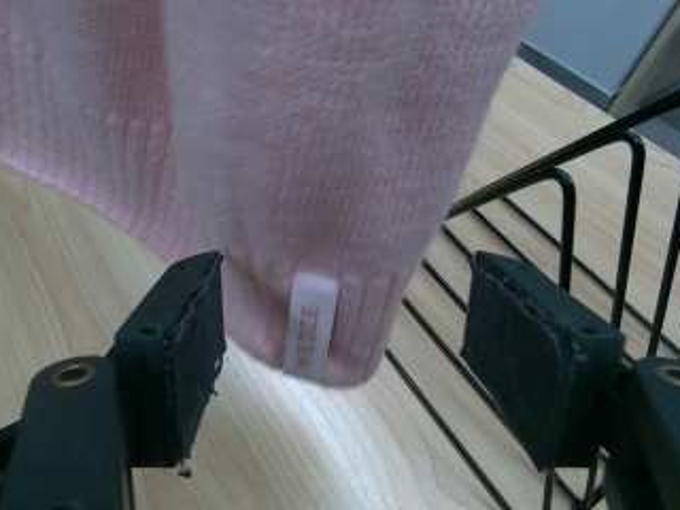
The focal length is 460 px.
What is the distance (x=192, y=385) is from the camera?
2.92 inches

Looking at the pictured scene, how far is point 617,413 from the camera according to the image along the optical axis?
0.068 m

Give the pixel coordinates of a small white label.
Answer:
[313,324]

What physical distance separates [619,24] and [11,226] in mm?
1454

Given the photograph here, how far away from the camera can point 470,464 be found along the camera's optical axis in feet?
0.830

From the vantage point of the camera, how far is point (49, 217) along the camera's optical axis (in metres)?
0.326

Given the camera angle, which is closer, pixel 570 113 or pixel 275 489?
pixel 275 489

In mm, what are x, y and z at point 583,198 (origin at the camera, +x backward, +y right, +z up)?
(-377, 191, 44)

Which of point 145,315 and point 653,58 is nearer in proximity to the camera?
point 145,315

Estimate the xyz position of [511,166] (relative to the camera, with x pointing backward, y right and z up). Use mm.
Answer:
(-391, 140, 73)

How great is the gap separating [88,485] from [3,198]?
0.376 m

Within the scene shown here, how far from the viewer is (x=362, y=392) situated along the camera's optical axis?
0.272 meters

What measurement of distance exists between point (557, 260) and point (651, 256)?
7.2 centimetres

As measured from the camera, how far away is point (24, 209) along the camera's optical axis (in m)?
0.329

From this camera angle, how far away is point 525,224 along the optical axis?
14.00 inches

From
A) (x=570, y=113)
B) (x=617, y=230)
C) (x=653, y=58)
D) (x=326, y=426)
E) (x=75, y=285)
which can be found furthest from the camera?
(x=653, y=58)

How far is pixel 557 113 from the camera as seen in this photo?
1.433 feet

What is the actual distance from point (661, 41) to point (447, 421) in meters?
1.344
